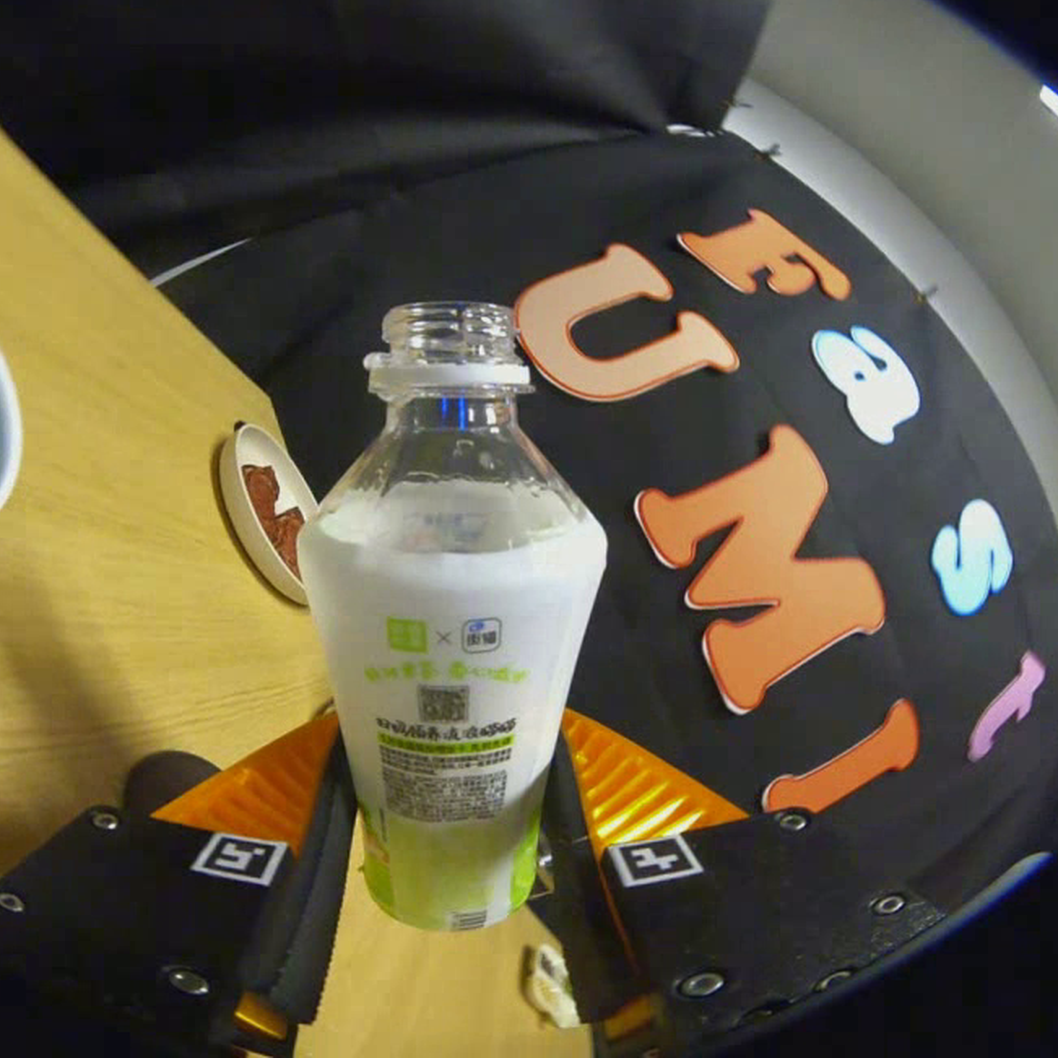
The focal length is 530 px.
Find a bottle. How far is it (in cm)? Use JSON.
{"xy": [452, 543], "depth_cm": 8.0}
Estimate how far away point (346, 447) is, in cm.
67.7
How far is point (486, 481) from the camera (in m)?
0.087
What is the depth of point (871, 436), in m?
0.614
